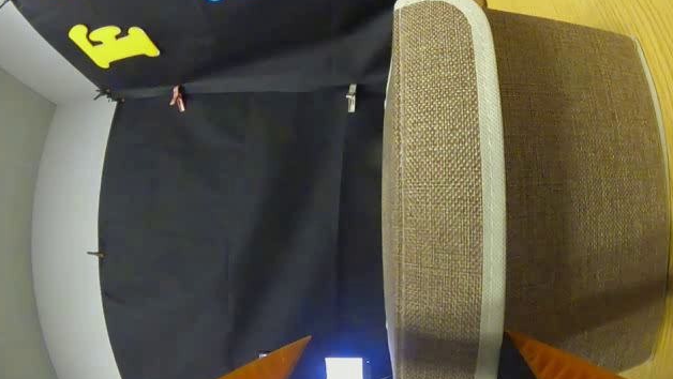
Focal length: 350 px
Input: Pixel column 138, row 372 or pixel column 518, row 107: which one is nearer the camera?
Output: Pixel column 518, row 107
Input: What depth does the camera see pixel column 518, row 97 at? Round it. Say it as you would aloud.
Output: Fifteen centimetres
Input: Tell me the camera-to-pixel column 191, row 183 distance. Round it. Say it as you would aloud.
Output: One hundred twenty-five centimetres
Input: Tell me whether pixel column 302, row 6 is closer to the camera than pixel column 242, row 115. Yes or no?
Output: Yes
